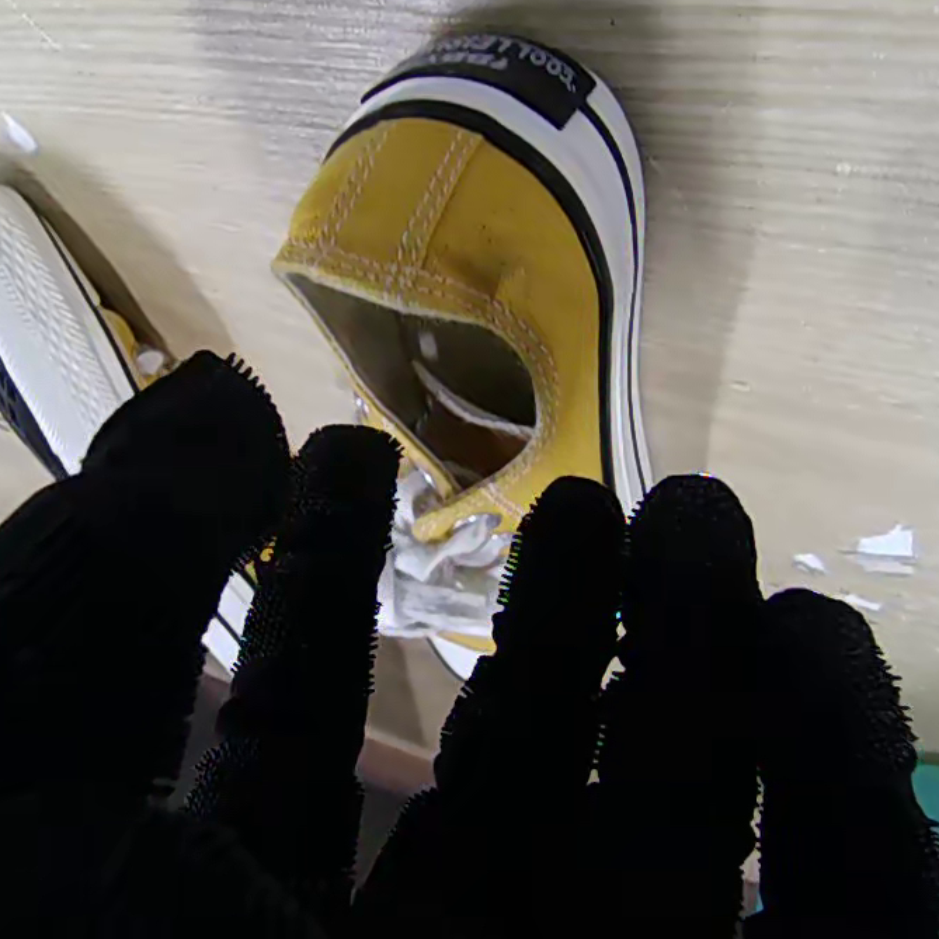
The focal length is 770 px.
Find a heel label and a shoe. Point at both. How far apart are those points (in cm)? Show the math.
Heel label: pixel (494, 59), depth ≈ 13.8 cm
Shoe: pixel (458, 263), depth ≈ 12.5 cm
Gap across the image ≈ 4.1 cm
Depth gap = 13.8 − 12.5 = 1.3 cm
Straight-line distance = √(gap across the image² + depth gap²) = √(4.1² + 1.3²) = 4.3 cm
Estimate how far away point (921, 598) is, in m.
0.238
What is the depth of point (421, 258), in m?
0.124
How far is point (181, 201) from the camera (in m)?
0.230
